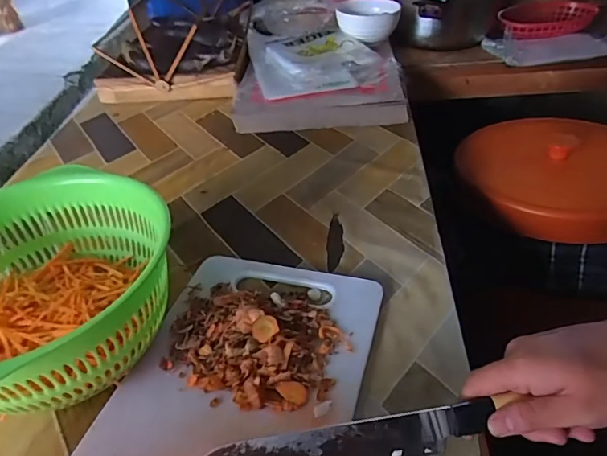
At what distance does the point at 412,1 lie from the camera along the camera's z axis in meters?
0.868

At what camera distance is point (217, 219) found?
575 mm

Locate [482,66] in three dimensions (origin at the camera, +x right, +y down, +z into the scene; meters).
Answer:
(0.352, -0.317, 0.886)

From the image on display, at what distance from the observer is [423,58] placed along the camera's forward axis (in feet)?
3.010

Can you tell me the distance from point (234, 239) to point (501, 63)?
0.668 meters

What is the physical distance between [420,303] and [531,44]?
719 mm

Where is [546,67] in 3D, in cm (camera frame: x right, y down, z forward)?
(47.3, -31.3, 87.5)

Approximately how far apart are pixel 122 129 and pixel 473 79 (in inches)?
26.05

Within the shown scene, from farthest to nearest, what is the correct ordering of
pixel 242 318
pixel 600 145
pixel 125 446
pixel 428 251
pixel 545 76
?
1. pixel 545 76
2. pixel 600 145
3. pixel 428 251
4. pixel 242 318
5. pixel 125 446

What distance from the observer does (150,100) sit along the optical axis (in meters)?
0.856

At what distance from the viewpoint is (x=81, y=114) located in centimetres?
83.6

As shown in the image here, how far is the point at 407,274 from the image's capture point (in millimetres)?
480

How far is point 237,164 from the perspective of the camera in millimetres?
680

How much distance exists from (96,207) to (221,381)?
217mm

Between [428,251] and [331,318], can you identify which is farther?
[428,251]

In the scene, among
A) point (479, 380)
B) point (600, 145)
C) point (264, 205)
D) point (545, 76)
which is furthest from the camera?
point (545, 76)

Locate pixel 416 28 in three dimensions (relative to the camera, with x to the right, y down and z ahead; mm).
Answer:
(228, -400, 912)

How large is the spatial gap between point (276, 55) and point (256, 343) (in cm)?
63.6

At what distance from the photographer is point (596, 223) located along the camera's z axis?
2.068 ft

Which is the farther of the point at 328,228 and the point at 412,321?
the point at 328,228

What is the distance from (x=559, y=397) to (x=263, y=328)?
0.238 meters

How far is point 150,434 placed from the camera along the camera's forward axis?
372 mm

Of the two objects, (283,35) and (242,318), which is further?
(283,35)
